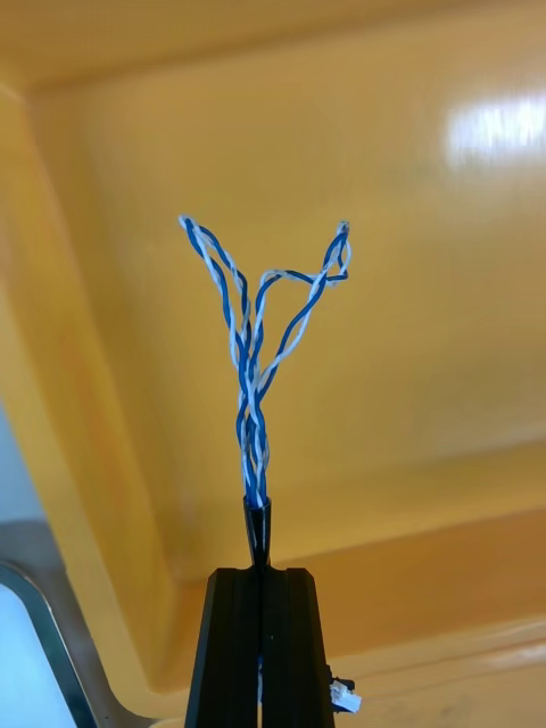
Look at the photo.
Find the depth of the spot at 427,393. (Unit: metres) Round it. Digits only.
0.25

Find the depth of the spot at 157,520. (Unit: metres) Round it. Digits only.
0.26

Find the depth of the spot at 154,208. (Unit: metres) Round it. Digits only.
0.21

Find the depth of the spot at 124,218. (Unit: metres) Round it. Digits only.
0.21

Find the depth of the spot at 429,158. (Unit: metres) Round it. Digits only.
0.21

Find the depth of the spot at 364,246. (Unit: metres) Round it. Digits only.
0.22

